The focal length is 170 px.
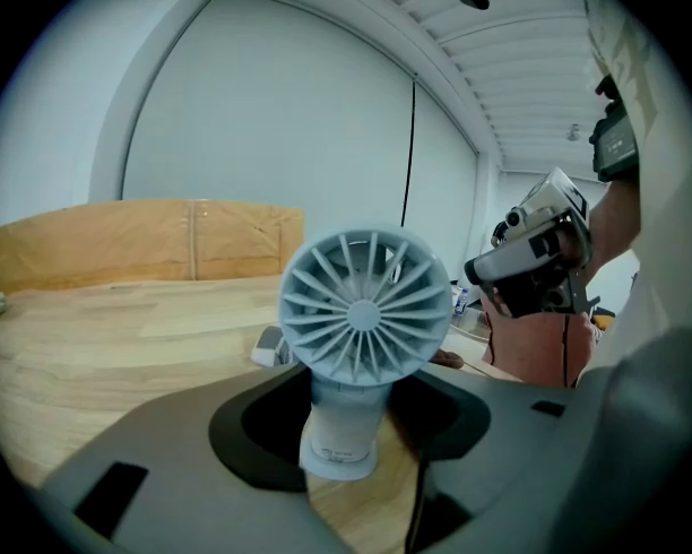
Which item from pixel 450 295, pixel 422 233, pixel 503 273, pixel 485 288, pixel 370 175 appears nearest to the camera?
pixel 450 295

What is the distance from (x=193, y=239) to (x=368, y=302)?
0.65 metres

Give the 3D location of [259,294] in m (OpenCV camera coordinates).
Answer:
(-0.234, 0.047, 0.434)

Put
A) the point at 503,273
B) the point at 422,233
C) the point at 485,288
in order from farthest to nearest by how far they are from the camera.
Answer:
the point at 422,233 → the point at 485,288 → the point at 503,273

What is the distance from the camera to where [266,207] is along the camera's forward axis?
580mm

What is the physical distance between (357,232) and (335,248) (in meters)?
0.01

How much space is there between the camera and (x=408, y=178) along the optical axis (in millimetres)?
1256

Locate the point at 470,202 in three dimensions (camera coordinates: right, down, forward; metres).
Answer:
(1.818, -1.090, 2.051)

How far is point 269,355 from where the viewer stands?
0.18 m

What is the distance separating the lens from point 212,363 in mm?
178

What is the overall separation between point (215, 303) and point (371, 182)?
1123 millimetres

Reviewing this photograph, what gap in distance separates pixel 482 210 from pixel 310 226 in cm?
258.3

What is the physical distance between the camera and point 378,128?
98.0 centimetres

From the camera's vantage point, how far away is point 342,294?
0.223 ft

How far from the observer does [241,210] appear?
1.734ft

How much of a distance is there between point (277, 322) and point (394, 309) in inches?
11.66

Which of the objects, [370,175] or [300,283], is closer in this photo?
[300,283]

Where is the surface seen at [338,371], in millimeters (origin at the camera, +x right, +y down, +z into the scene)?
(-3, 40, 66)

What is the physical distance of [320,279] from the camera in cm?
7.3

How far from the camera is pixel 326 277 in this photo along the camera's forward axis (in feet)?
0.24

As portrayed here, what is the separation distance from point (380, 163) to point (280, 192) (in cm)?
74.1

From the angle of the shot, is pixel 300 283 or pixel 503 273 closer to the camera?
pixel 300 283

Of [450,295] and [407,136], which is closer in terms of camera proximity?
[450,295]
